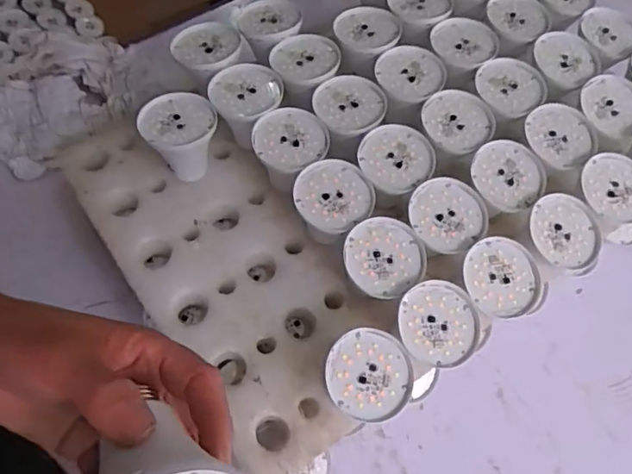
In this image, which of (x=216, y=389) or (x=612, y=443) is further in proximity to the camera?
(x=612, y=443)

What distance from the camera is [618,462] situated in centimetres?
56.1

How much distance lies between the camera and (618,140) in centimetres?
51.1

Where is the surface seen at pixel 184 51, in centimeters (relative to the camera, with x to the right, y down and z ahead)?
(-12.3, -17.4, 53.4)

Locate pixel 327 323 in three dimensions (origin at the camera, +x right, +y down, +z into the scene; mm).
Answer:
(10, 73, 483)

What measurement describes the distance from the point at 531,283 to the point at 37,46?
585 mm

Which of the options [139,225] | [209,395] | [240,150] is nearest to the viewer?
[209,395]

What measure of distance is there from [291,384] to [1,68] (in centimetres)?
91.2

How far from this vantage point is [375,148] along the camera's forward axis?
492 millimetres

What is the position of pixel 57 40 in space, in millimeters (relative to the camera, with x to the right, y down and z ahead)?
(-294, -224, 652)

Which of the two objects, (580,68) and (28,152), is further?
(28,152)

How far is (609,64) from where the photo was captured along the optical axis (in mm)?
562

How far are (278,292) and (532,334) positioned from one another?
29.8 centimetres

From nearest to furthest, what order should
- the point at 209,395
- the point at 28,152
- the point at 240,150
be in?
the point at 209,395, the point at 240,150, the point at 28,152

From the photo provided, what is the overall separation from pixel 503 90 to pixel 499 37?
0.07 m

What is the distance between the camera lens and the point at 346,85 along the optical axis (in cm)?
52.0

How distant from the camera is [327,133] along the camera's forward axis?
494 millimetres

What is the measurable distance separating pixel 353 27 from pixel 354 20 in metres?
0.01

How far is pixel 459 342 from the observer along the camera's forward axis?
0.43 meters

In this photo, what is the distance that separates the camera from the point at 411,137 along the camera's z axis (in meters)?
0.50

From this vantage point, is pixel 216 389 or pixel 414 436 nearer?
pixel 216 389

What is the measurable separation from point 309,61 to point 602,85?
0.28 metres

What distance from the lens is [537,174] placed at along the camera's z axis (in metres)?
0.49
